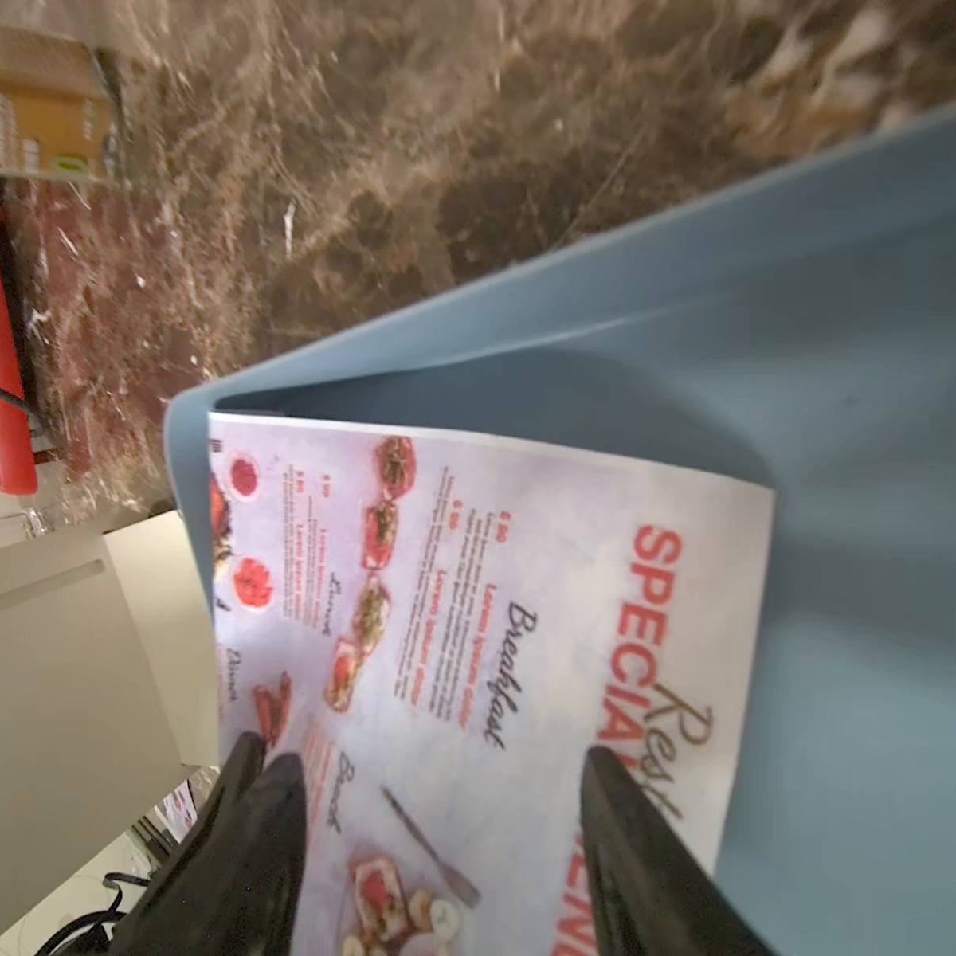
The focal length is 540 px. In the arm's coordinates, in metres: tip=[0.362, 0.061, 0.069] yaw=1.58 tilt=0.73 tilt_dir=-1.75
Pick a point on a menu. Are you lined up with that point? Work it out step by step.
Menu: pixel (483, 602)
Going straight down, the gripper lands at: (526, 698)
Offset right in the image ≈ -0.016 m
Offset up in the image ≈ 0.013 m
Image right, in the arm's axes = (cos(yaw), sin(yaw)) = (cos(1.58), sin(1.58)) = (-0.009, 1.000)
Image up, in the arm's axes = (-sin(yaw), cos(yaw)) = (-1.000, -0.009)
Move = offset right × image right + offset up × image up = -0.016 × (-0.009, 1.000) + 0.013 × (-1.000, -0.009) = (-0.013, -0.016) m
New position = tip + move = (0.362, 0.061) + (-0.013, -0.016) = (0.349, 0.045) m
Length of the move = √((-0.013)² + (-0.016)²) = 0.021 m
Lined up (within 0.02 m)? 0.021 ≥ 0.02, so no
